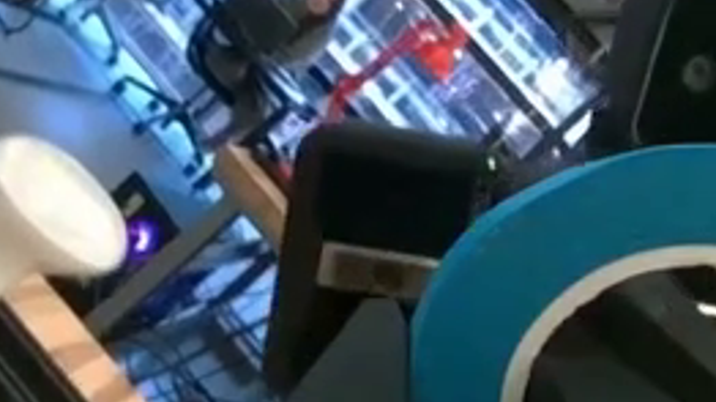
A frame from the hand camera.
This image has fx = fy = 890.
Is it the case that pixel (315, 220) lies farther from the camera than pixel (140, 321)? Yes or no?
No.

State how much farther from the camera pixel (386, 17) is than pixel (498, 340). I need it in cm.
429

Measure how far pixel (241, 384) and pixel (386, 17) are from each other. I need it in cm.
224

